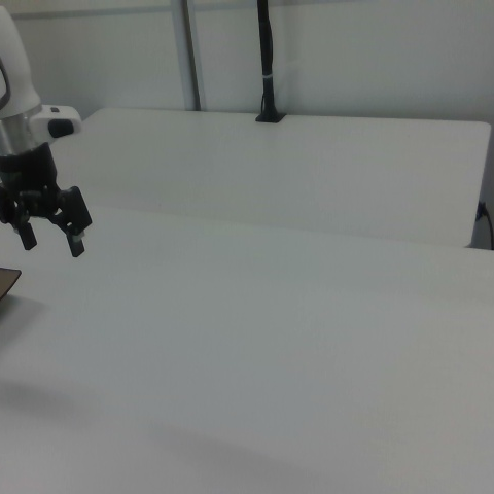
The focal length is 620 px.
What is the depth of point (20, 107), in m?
0.78
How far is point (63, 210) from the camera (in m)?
0.88
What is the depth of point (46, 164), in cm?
83.9
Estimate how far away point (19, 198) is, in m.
0.88
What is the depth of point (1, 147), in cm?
79.8
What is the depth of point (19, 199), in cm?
88.2
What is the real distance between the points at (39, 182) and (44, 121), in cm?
8.3
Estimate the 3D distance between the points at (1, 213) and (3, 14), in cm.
28.9
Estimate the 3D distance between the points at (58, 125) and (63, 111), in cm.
2.3
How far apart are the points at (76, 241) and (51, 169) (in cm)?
10.6
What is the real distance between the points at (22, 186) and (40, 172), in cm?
3.1
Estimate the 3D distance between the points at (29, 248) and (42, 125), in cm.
21.5
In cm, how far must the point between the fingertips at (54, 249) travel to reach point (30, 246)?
4.3
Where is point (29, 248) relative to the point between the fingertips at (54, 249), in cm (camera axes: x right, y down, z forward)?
-4.1, -0.1, 1.6
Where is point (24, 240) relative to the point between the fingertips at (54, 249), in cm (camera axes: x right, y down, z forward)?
-4.5, -1.4, 0.5
